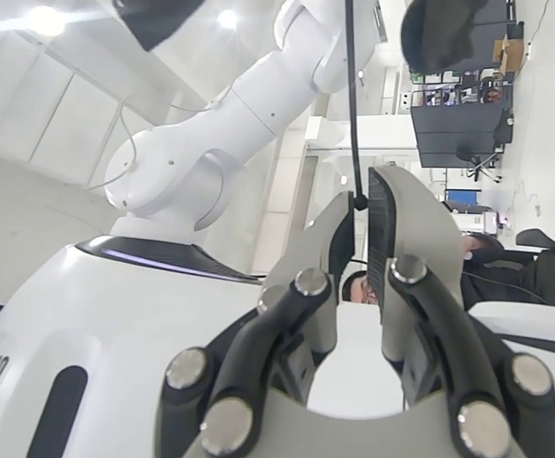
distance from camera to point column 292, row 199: 5096 mm
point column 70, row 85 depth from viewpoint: 4186 mm
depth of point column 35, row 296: 384 mm
